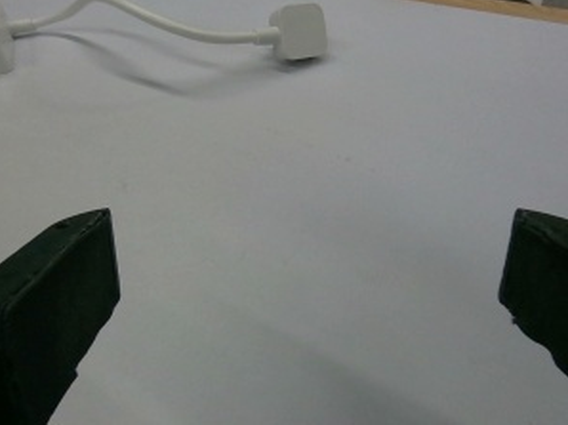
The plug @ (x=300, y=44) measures 3 cm across.
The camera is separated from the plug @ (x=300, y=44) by 28 cm.
